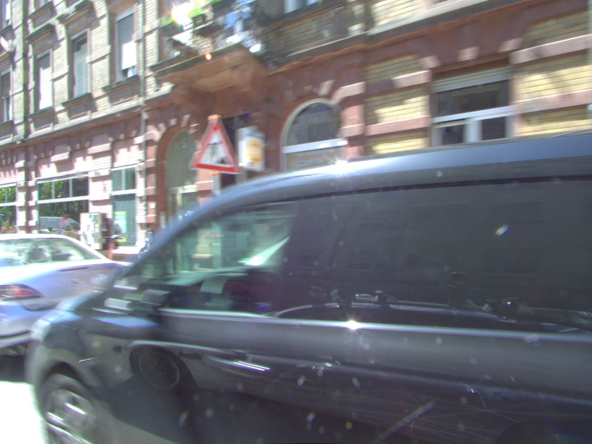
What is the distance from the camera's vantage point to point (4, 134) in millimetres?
14716

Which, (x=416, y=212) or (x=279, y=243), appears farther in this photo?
(x=279, y=243)

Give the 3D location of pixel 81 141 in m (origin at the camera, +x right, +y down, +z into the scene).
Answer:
(-6.77, -2.45, 11.70)

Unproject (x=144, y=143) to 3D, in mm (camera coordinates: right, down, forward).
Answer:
(-3996, -1984, 9726)

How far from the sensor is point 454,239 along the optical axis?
1.16 m

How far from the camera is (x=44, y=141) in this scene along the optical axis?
13.0 m

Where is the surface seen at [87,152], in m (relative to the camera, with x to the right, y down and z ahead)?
(-6.43, -2.06, 11.41)

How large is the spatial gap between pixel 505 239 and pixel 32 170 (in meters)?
16.3

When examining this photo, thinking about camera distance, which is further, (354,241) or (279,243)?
(279,243)

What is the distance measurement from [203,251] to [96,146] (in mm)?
11291

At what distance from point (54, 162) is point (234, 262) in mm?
12153

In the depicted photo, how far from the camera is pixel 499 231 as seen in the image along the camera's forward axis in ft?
3.72

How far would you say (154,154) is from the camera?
981 centimetres

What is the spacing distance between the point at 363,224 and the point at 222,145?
8.15 meters

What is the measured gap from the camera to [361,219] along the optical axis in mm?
1387

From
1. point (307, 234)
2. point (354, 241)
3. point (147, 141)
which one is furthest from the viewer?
point (147, 141)

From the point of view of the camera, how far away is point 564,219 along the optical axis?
1080 millimetres

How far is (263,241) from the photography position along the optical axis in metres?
1.61

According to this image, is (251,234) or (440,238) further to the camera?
(251,234)

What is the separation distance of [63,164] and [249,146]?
8.41 meters

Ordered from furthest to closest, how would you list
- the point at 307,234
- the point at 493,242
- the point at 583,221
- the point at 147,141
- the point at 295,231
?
1. the point at 147,141
2. the point at 295,231
3. the point at 307,234
4. the point at 493,242
5. the point at 583,221

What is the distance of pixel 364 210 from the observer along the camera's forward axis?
4.58ft

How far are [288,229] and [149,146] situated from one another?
9185 mm
